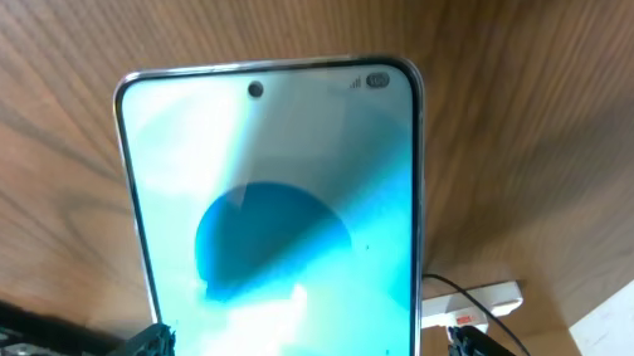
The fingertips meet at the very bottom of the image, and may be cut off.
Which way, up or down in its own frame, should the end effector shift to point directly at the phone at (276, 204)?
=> up
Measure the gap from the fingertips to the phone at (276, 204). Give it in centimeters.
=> 3.4
